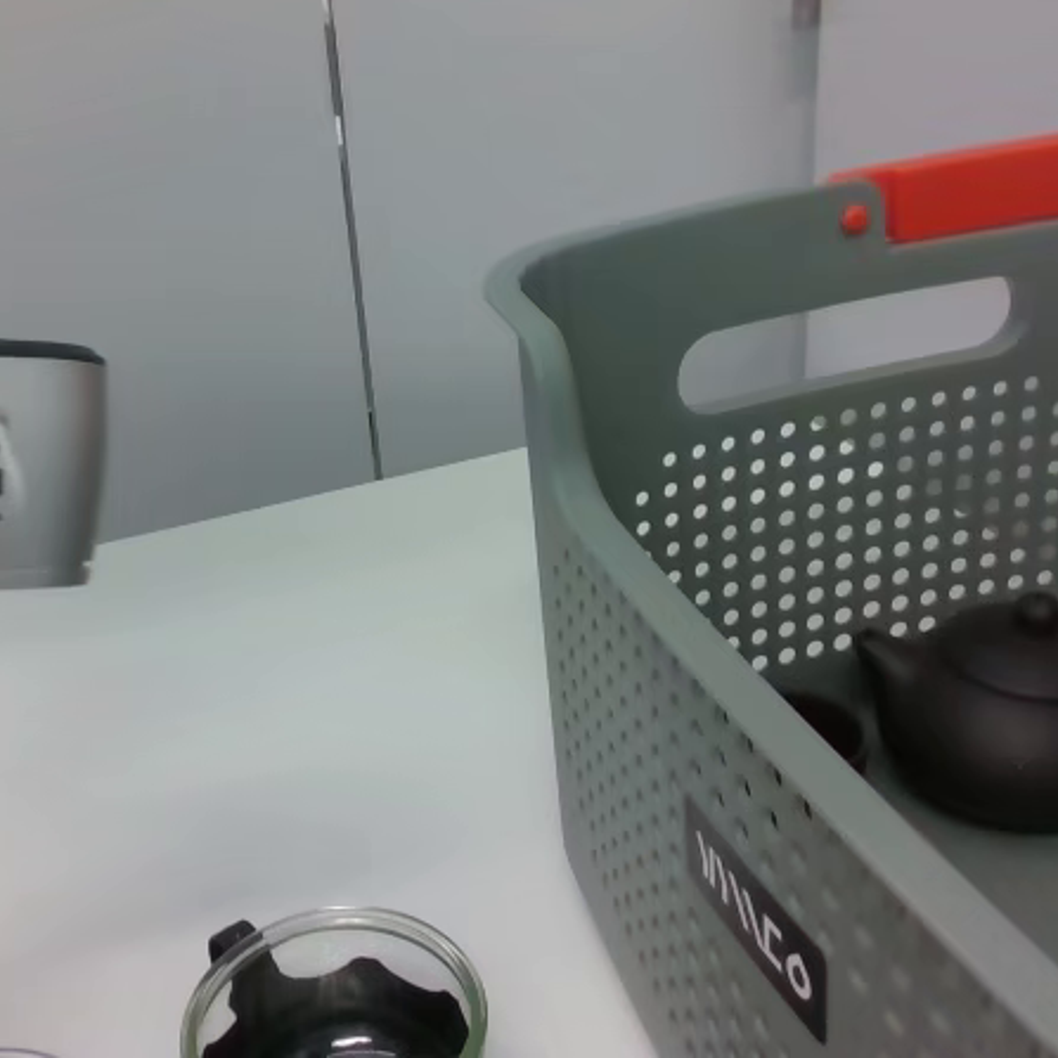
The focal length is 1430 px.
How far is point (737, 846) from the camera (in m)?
0.291
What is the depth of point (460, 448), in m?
0.817
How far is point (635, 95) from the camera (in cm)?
73.6
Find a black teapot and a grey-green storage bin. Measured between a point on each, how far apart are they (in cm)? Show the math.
Black teapot: pixel (981, 737), depth ≈ 42.7 cm
Grey-green storage bin: pixel (744, 701), depth ≈ 26.3 cm
Offset in the image plane ≈ 12.1 cm
Depth offset = 42.7 - 26.3 = 16.4 cm
Straight-line distance = √(offset in the image plane² + depth offset²) = √(12.1² + 16.4²) = 20.4 cm
